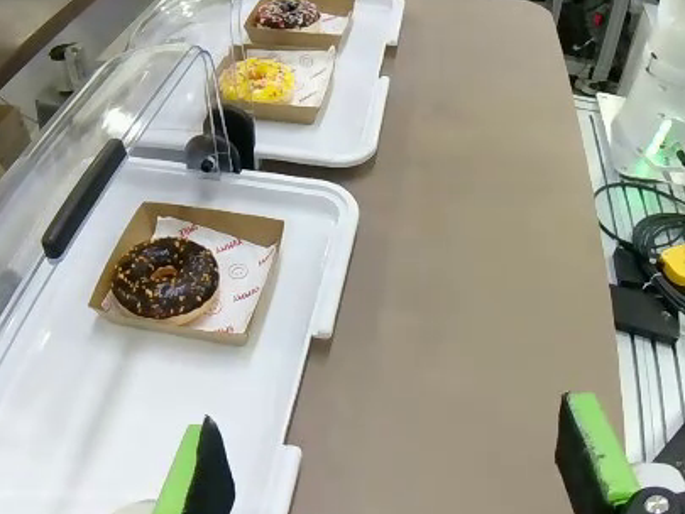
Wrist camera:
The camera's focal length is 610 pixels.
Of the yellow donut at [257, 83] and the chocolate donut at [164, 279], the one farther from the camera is the yellow donut.
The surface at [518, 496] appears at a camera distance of 42.3 centimetres.
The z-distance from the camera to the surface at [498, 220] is 61.5 centimetres.
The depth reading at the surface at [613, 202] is 86.0 centimetres.
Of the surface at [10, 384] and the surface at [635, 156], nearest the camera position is the surface at [10, 384].
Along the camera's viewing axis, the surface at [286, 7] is 83.6 centimetres out.
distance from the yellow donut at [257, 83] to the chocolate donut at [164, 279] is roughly 30.8 centimetres
